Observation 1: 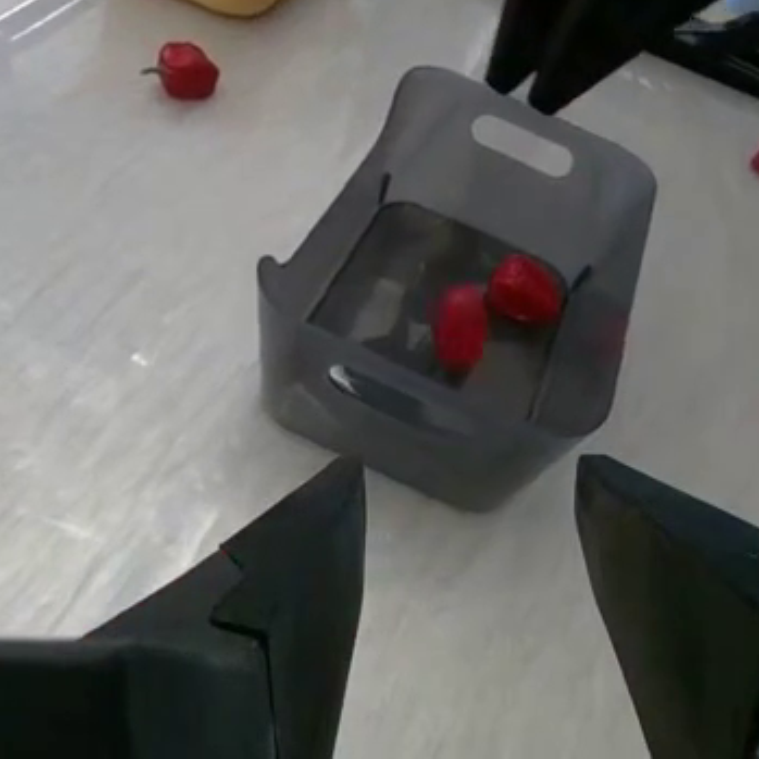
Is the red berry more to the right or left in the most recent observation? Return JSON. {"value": "right"}
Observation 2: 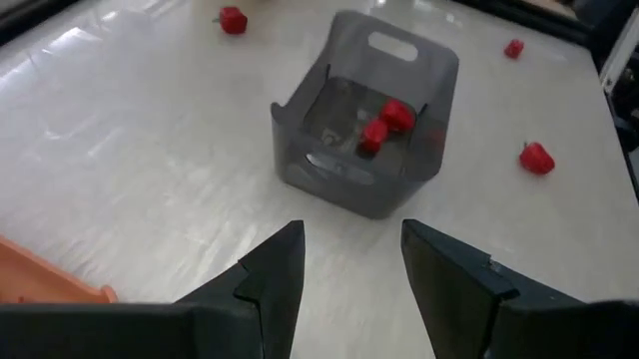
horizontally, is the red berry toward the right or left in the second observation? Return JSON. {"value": "right"}
